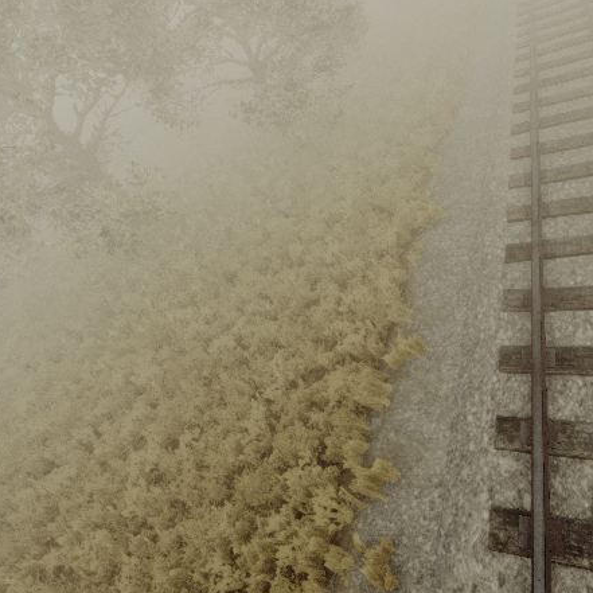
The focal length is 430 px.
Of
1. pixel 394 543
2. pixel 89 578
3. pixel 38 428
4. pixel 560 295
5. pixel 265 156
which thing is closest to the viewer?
pixel 394 543

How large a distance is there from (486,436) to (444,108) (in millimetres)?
10300

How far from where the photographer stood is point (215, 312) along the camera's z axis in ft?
34.0

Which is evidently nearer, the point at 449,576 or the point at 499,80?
the point at 449,576

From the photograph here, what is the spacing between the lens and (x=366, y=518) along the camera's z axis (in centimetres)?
531

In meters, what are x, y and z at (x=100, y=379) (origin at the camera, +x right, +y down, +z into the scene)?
(-4.22, 1.78, 9.98)

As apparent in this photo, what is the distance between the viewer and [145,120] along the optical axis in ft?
102

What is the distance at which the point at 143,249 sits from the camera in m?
14.0

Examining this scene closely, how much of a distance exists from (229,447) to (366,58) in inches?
723

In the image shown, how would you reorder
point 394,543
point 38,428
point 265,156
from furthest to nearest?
point 265,156
point 38,428
point 394,543

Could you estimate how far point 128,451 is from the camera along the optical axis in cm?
886

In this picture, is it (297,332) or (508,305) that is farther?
(297,332)

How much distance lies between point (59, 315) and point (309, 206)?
7.99 meters

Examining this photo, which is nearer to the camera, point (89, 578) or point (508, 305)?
point (508, 305)

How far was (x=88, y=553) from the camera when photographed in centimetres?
734

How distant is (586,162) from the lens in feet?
24.0

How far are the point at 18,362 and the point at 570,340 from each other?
13.8 m

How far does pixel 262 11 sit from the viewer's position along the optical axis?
456 inches

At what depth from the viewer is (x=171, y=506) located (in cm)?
747

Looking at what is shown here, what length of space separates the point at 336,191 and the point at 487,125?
4171 millimetres

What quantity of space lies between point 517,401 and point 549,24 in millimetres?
12963

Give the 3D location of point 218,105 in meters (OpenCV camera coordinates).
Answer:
(-4.29, -10.82, 24.20)

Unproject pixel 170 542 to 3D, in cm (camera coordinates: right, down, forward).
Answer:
(-181, 360, 676)
